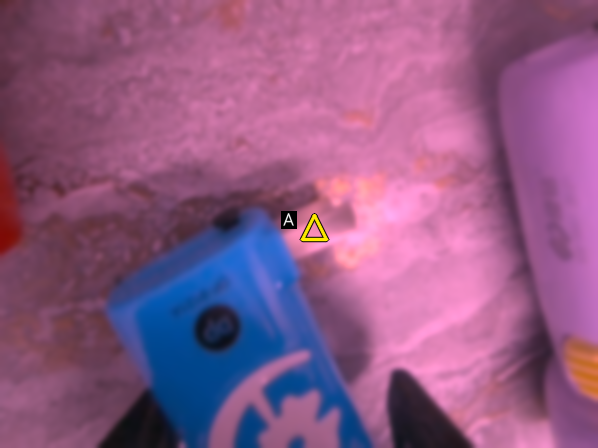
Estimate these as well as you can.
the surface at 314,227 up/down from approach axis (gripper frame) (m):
0.041 up
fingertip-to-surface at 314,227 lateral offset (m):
0.007 right
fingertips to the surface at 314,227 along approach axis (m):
0.012
